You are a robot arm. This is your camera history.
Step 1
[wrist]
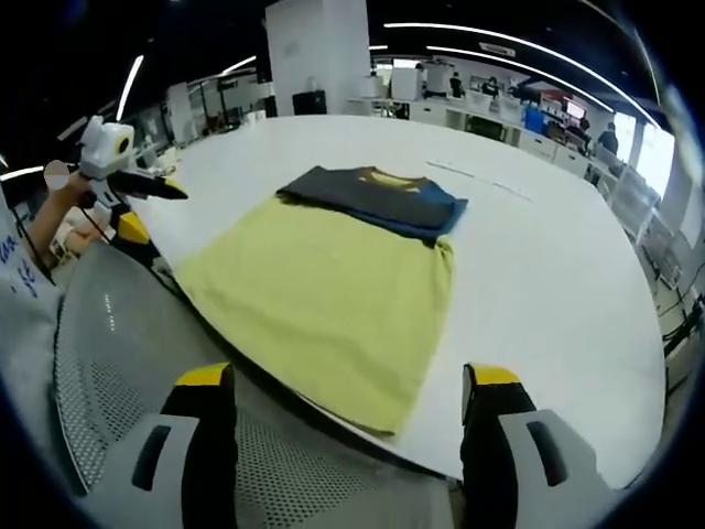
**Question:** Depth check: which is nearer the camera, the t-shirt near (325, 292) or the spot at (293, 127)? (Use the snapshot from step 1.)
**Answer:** the t-shirt near (325, 292)

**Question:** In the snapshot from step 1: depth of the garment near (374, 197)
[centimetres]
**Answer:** 40.3 centimetres

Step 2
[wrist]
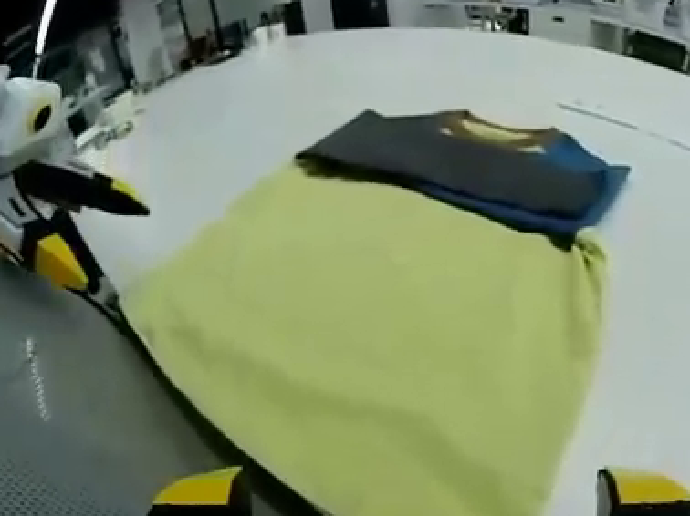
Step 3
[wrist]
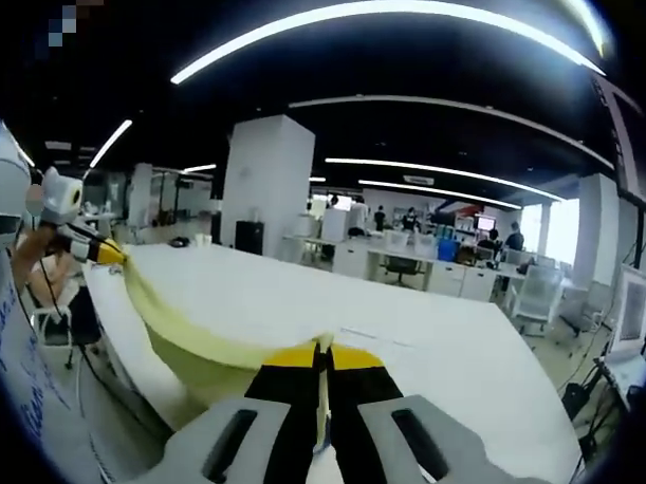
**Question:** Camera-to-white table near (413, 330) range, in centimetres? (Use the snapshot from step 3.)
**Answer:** 70.5 centimetres

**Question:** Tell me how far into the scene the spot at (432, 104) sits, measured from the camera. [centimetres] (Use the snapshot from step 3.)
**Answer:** 225.0 centimetres

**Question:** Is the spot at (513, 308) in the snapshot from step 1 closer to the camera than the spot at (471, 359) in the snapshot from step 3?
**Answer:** yep

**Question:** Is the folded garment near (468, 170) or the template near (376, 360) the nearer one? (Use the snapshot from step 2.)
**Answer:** the template

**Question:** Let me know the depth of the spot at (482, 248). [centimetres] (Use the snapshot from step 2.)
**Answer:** 27.5 centimetres

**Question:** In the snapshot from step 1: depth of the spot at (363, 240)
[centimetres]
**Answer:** 32.3 centimetres

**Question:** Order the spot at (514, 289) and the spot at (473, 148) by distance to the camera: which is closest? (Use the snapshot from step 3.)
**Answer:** the spot at (514, 289)

